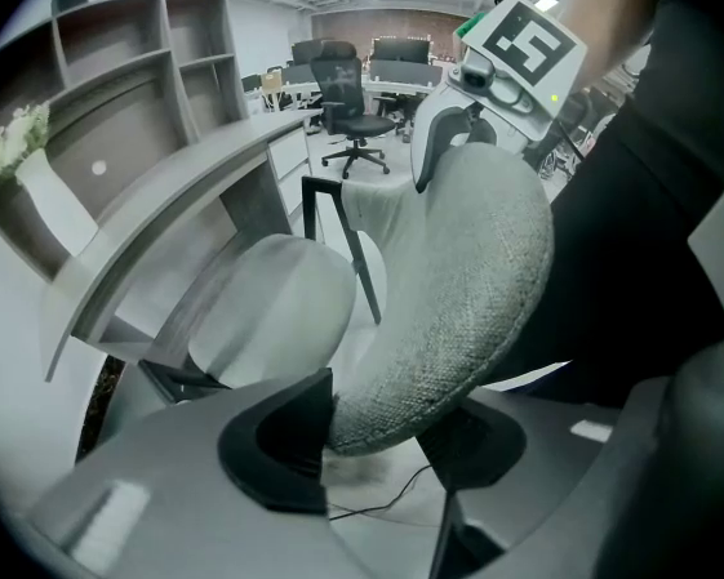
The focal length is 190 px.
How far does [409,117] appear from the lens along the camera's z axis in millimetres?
2045

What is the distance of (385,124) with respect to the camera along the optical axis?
133.8 centimetres

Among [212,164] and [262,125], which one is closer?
[212,164]

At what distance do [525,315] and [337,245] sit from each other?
117.2cm

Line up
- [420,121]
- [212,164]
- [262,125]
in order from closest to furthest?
[420,121] → [212,164] → [262,125]

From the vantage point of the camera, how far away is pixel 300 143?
23.12 inches

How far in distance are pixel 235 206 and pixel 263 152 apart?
36.8 cm

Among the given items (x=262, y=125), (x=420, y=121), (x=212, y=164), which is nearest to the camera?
(x=420, y=121)

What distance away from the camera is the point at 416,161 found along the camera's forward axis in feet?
0.572

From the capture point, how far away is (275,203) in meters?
0.630

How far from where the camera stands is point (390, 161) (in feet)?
5.925

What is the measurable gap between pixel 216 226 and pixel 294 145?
1.698 feet

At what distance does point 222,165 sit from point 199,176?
101 millimetres

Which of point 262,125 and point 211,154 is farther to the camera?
point 262,125

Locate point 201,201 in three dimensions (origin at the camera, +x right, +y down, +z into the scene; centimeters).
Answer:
(-36.4, -19.2, 34.5)

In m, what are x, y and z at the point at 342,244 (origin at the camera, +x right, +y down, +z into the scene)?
(-0.121, -0.279, 1.178)

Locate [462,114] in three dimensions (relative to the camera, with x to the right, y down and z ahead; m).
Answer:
(0.096, -0.167, 0.131)

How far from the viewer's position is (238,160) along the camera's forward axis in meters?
0.390

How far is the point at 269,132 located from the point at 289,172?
21.0 centimetres

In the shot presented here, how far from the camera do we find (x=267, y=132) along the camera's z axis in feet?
1.293

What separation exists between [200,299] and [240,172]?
0.491m

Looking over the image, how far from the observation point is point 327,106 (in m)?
1.121

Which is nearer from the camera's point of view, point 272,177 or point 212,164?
point 212,164
